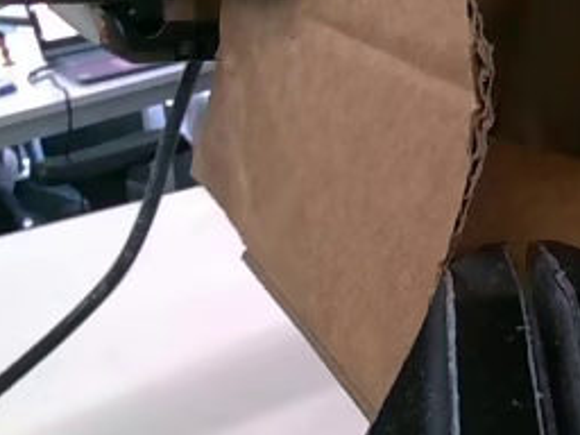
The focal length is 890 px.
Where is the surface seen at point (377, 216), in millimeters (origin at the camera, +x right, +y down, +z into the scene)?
(11, 0, 109)

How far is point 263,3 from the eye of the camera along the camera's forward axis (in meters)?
0.14

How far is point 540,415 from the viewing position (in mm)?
64

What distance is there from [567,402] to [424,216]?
0.04 m

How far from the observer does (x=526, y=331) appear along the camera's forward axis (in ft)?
0.24

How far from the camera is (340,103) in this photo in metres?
0.12

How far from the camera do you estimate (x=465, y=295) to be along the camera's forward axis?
0.08 meters

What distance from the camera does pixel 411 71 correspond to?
0.10 metres

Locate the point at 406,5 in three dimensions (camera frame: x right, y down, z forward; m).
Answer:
(0.014, -0.024, 0.102)

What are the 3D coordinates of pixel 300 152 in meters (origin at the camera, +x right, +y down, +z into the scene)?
(0.002, -0.009, 0.126)

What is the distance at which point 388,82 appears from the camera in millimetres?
106

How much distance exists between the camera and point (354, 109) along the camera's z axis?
0.11 m

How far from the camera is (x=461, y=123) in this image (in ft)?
0.31
